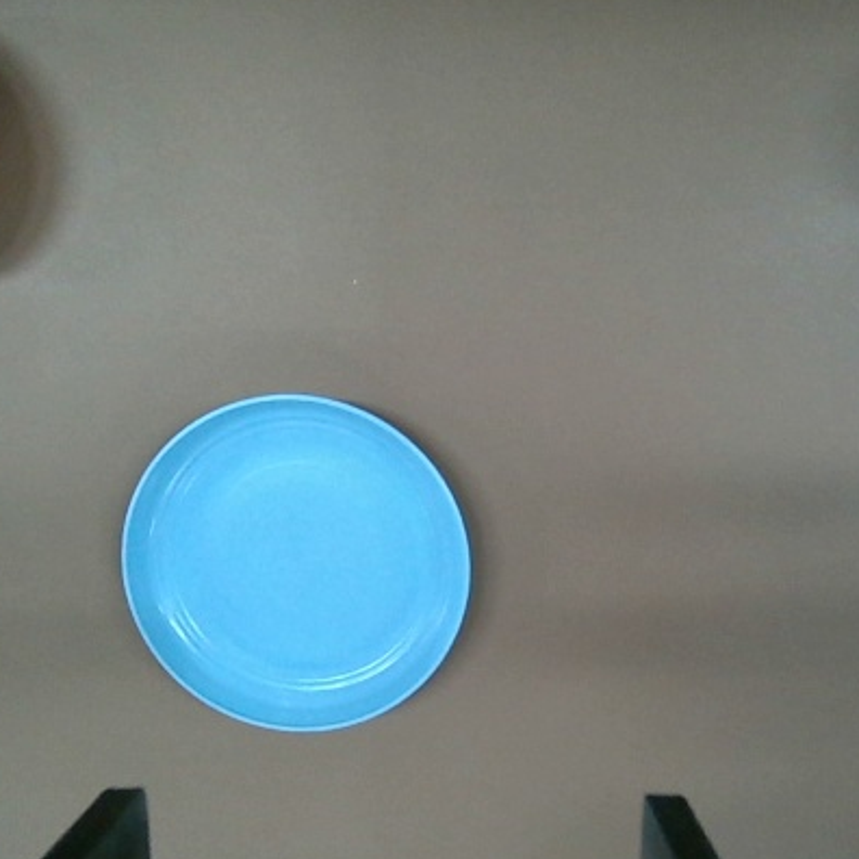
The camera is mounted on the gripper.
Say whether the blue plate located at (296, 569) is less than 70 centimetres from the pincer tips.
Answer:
Yes.
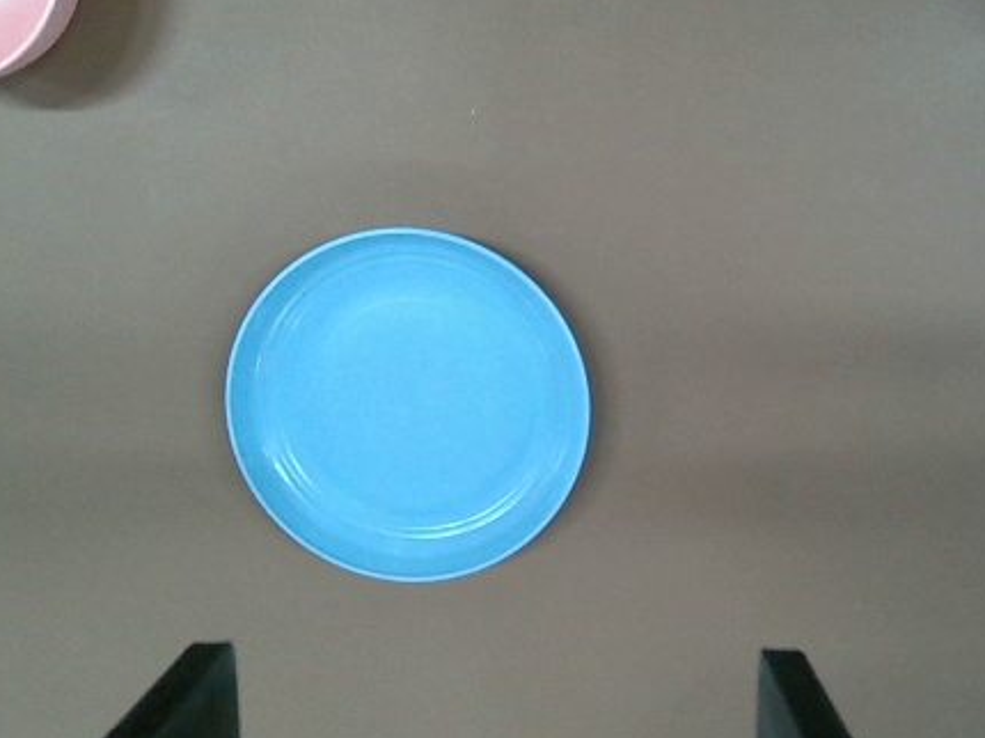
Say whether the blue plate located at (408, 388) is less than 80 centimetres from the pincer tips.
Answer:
Yes.
